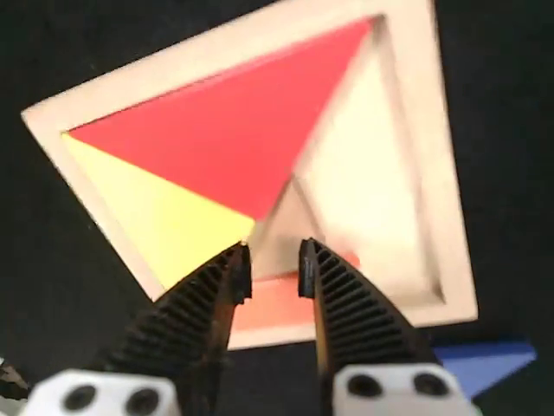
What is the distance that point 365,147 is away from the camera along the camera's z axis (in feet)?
0.394

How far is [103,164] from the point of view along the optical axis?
0.129 meters

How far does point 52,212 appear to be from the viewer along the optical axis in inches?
5.88

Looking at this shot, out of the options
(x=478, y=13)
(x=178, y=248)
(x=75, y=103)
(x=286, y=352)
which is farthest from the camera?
(x=286, y=352)

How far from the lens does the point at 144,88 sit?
11.4cm

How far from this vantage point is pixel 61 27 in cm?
11.4

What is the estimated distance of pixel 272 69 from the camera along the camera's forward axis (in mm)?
106

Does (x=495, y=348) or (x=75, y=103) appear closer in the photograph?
(x=75, y=103)

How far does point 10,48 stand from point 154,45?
0.047 m

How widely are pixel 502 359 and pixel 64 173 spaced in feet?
0.573

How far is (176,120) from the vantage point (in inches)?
4.62

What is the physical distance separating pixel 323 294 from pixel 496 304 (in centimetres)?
8.2

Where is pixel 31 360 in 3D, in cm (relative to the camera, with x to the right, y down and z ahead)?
(-13.6, 8.1, 20.8)

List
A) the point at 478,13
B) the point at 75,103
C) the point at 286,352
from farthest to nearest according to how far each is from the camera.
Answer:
the point at 286,352 > the point at 75,103 > the point at 478,13

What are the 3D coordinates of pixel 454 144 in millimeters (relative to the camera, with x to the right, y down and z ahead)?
(50, -19, 116)

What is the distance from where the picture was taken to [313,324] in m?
0.156

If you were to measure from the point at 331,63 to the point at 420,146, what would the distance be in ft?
0.119

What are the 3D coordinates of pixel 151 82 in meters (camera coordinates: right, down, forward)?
(-0.039, -0.036, 0.112)

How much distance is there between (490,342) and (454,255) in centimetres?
5.3

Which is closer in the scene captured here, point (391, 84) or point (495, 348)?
point (391, 84)

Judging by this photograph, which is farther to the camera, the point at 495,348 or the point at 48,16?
the point at 495,348

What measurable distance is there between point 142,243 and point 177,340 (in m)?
0.068

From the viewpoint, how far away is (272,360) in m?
0.182
